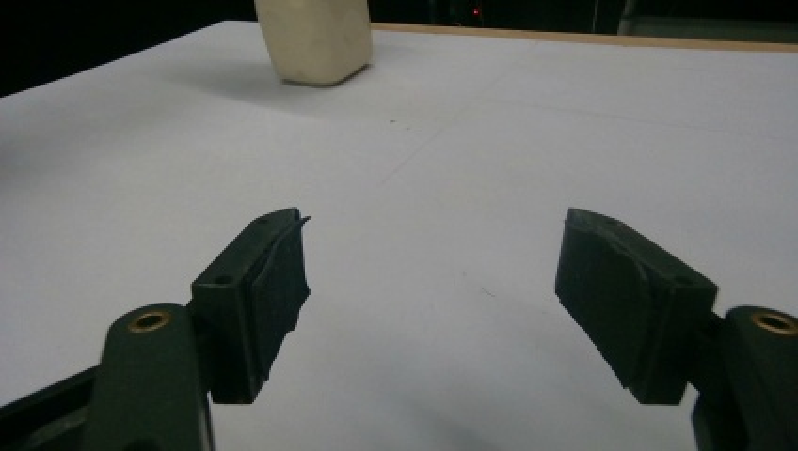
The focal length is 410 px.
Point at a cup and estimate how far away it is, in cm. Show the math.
Location: (313, 38)
Edges: (266, 43), (371, 43)
Size in the image = 371 - 266 = 105 px
True size ≈ 9.5 cm
Distance = focal length × true size / size in the image = 410 × 9.5 / 105 = 37.1 cm
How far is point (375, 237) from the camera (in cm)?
20.6
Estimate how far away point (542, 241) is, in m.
0.190
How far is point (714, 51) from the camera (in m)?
0.333
